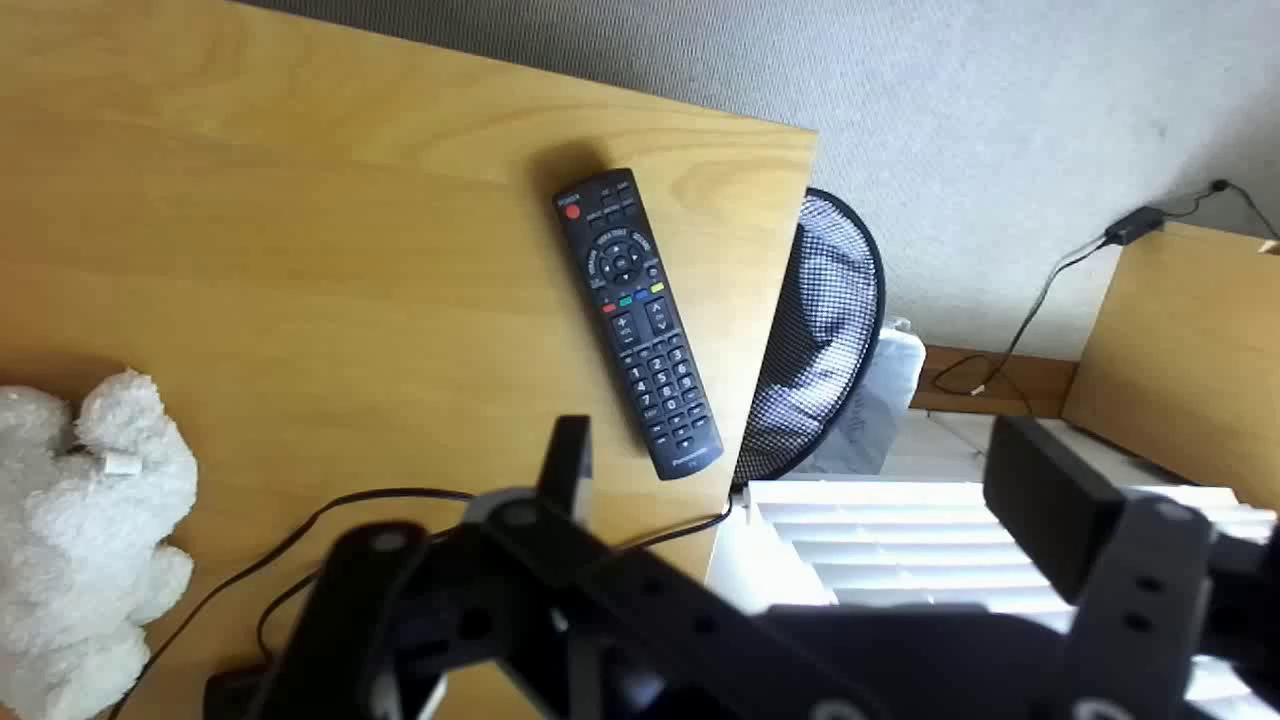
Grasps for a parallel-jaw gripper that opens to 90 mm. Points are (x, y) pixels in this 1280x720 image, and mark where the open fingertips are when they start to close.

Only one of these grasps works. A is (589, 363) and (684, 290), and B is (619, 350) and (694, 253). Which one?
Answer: A

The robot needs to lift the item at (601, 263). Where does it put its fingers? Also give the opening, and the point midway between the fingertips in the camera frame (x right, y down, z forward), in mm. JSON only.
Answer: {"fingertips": [[589, 350], [686, 308]], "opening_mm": 69, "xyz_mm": [-5, -21, 472]}

